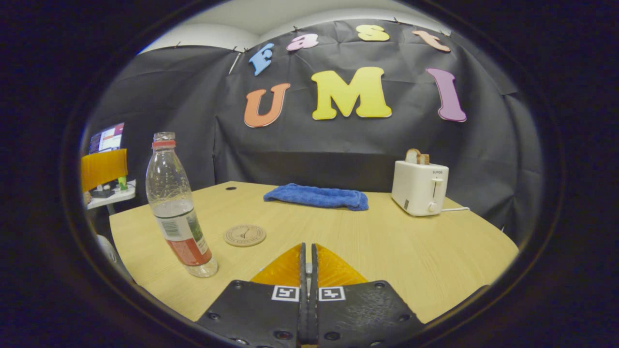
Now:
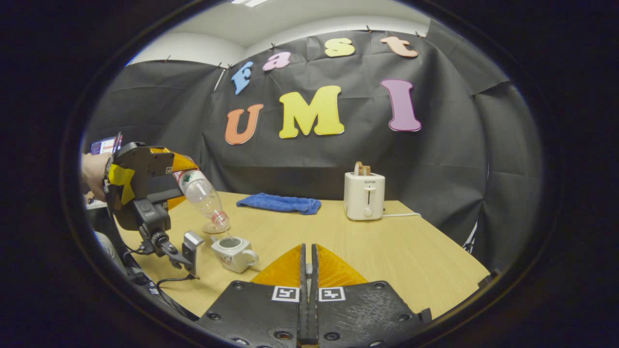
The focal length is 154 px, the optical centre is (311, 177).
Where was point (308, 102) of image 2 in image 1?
[347, 82]
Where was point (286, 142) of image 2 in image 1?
[321, 125]
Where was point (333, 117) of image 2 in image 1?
[378, 98]
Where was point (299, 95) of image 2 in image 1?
[336, 74]
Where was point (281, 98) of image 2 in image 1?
[314, 77]
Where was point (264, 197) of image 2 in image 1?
[297, 189]
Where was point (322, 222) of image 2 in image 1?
[383, 219]
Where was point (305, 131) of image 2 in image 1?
[346, 112]
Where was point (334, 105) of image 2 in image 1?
[379, 86]
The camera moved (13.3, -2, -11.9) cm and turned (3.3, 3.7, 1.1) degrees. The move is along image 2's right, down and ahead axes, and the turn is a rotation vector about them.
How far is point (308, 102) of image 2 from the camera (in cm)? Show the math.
Same point in image 1: (347, 82)
Lens distortion: too large to triangulate
Estimated depth ≈ 72.3 cm
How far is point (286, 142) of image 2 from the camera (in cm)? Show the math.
Same point in image 1: (321, 125)
Lens distortion: too large to triangulate
Estimated depth ≈ 77.5 cm
